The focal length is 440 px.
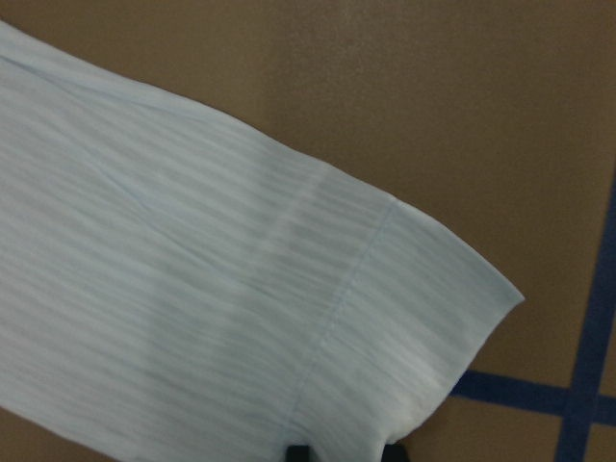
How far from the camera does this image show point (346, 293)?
0.491 feet

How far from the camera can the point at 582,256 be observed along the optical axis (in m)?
0.149

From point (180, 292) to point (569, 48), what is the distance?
154 mm

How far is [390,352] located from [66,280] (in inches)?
4.38

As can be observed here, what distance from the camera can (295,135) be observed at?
149 millimetres

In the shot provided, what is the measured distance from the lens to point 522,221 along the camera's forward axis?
149 millimetres

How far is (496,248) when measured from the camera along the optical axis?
0.149 m

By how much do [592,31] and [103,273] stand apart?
184 mm

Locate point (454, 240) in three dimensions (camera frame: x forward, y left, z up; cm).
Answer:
(15.0, -4.9, -0.3)

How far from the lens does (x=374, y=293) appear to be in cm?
15.0

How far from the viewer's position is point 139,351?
0.150 m

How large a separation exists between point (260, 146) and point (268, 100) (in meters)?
0.016

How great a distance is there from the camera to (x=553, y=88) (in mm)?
149

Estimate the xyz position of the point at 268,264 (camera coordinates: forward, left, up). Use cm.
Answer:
(15.0, 1.4, -1.2)

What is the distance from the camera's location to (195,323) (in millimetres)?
149

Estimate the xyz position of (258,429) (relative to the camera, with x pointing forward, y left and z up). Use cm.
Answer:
(14.9, 1.7, -6.7)

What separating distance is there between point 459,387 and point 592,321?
1.97 inches

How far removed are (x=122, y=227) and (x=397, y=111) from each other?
100 mm
